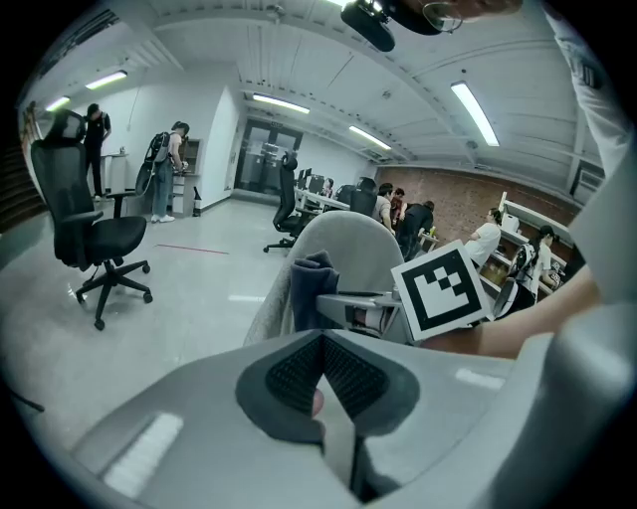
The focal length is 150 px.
camera depth of the spot at 310,206 - 1.86 m
camera range to the cloth near 311,289 - 0.21 m
the cloth near 311,289 → the spot at 238,206 length - 3.90 m
the spot at 277,137 z-depth - 3.59 m
camera-to-spot at 192,221 distance - 1.88 m
which farther the spot at 311,131 or the spot at 416,131 - the spot at 311,131
camera proximity the spot at 238,206 vs the spot at 211,228 - the spot at 211,228
